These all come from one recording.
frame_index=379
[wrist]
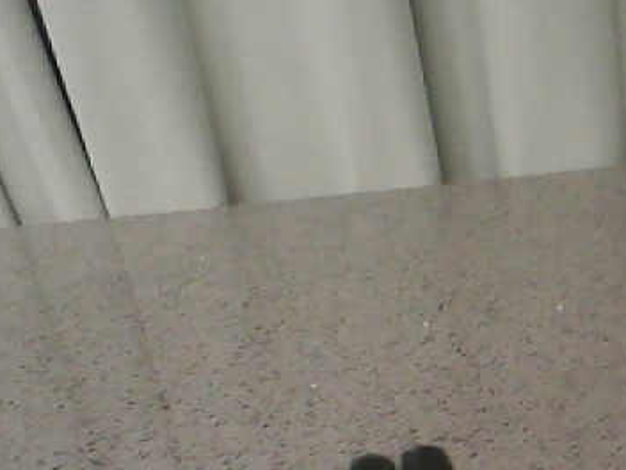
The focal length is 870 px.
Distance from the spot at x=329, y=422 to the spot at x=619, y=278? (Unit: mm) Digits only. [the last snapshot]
189
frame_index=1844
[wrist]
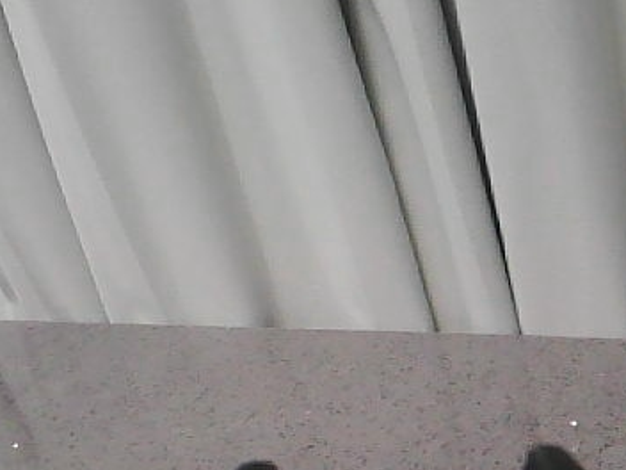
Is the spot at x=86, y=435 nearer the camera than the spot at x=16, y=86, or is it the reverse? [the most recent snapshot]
spot at x=86, y=435
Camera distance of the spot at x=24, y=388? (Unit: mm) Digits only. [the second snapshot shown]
809
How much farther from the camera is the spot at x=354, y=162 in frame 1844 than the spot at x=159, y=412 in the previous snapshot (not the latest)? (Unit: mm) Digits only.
237
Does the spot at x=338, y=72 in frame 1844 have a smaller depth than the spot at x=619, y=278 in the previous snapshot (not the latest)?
nope
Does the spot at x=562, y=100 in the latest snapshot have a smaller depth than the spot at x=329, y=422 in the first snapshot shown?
nope
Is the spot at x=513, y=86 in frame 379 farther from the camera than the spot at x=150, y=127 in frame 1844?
nope
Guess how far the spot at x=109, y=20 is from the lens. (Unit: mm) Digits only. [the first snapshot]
635
